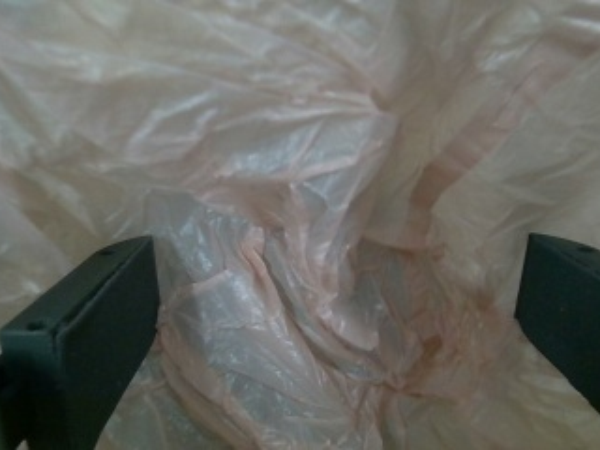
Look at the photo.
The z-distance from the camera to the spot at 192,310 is 4.7 in.
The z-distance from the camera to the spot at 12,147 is 4.7 in.
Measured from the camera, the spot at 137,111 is 4.7 in away.
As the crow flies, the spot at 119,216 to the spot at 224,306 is 1.6 in.
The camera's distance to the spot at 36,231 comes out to 4.7 in.
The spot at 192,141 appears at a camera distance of 4.7 in.
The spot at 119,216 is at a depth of 4.7 in.
